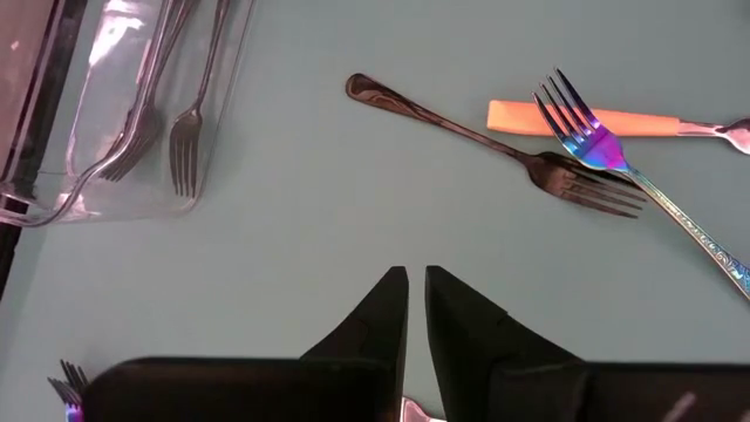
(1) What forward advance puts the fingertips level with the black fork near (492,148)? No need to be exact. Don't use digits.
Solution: six inches
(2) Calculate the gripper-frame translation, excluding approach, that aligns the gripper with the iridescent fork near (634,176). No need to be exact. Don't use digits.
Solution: six inches right; zero inches up
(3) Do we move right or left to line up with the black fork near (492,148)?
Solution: right
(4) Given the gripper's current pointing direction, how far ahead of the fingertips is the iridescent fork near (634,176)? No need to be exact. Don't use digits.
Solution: five inches
